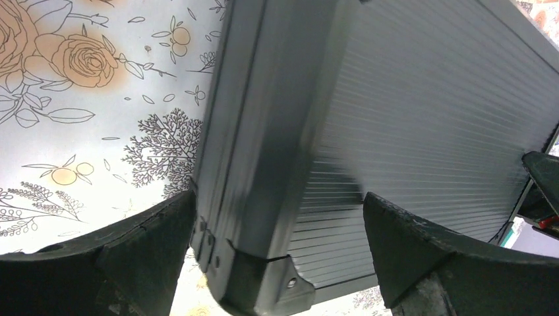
> Depth estimate for point (x=150, y=215), please. I need it in cm. Number only.
10
> For my depth test, please say which of point (x=493, y=56) and point (x=140, y=243) is the farther object.
point (x=493, y=56)
> Distance from point (x=105, y=284) to point (x=318, y=276)? I need it in cm. Number only.
10
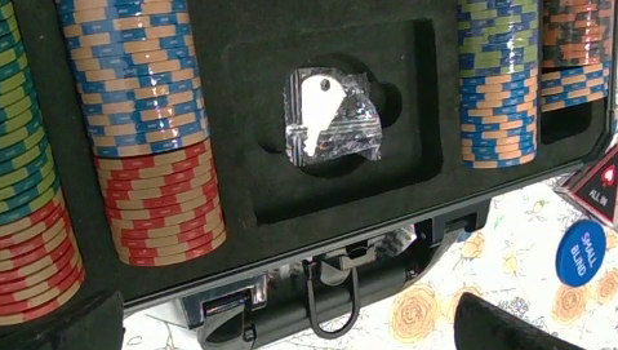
> Depth estimate for point (x=354, y=65), please. I need it in cm. Number only.
24
> For my depth test, please say which of point (x=85, y=200) and point (x=585, y=326) is the farther object.
point (x=585, y=326)
> Distance from point (x=354, y=65) to point (x=27, y=1)? I need it in cm. Number only.
13
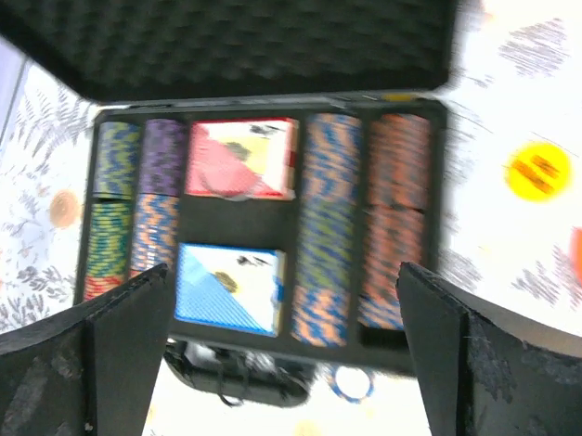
> Depth estimate for point (x=312, y=87), please. I need it in cm. Number only.
32
> For my depth test, please say which of point (x=25, y=295) and point (x=213, y=391) is the farther object.
point (x=25, y=295)
> Distance from point (x=499, y=192) to point (x=25, y=295)? I need it in cm. Number only.
52
